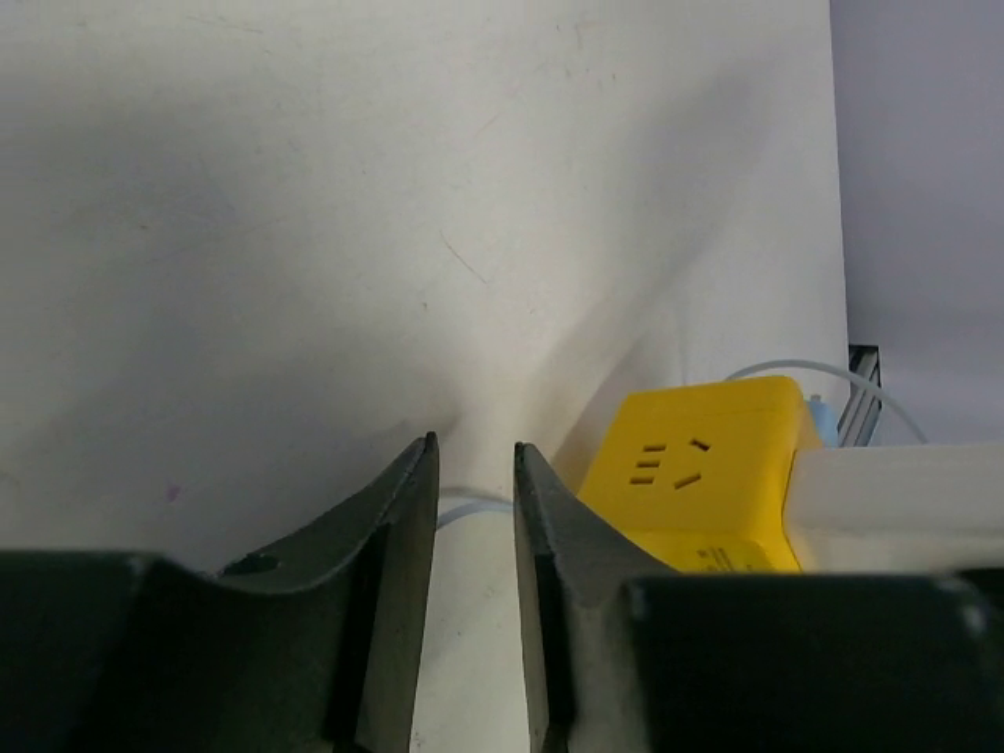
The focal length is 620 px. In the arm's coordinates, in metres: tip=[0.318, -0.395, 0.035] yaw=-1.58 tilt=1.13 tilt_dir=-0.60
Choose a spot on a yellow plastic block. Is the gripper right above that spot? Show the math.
Yellow plastic block: pixel (687, 474)
Spot straight below the gripper: (420, 445)
Gap right in the picture: about 0.048 m
Gap up in the picture: about -0.008 m
Picture right, in the arm's axes = (cos(yaw), sin(yaw)) = (cos(-1.58), sin(-1.58)) = (-0.009, -1.000)
Picture up, in the arm's axes = (-sin(yaw), cos(yaw)) = (1.000, -0.009)
Move = gap right * picture right + gap up * picture up = 0.048 * (-0.009, -1.000) + (-0.008) * (1.000, -0.009) = (-0.008, -0.048) m
Target = tip + move = (0.318, -0.395) + (-0.008, -0.048) = (0.310, -0.443) m
Distance to move = sqrt((-0.008)^2 + (-0.048)^2) = 0.049 m
Lined up (within 0.02 m)? 0.049 >= 0.02, so no
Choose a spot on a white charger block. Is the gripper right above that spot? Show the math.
White charger block: pixel (866, 509)
Spot straight below the gripper: (420, 445)
Gap right in the picture: about 0.050 m
Gap up in the picture: about -0.011 m
Picture right, in the arm's axes = (cos(yaw), sin(yaw)) = (cos(-1.58), sin(-1.58)) = (-0.009, -1.000)
Picture up, in the arm's axes = (-sin(yaw), cos(yaw)) = (1.000, -0.009)
Move = gap right * picture right + gap up * picture up = 0.050 * (-0.009, -1.000) + (-0.011) * (1.000, -0.009) = (-0.011, -0.050) m
Target = tip + move = (0.318, -0.395) + (-0.011, -0.050) = (0.307, -0.445) m
Distance to move = sqrt((-0.011)^2 + (-0.050)^2) = 0.051 m
Lined up (within 0.02 m)? 0.051 >= 0.02, so no
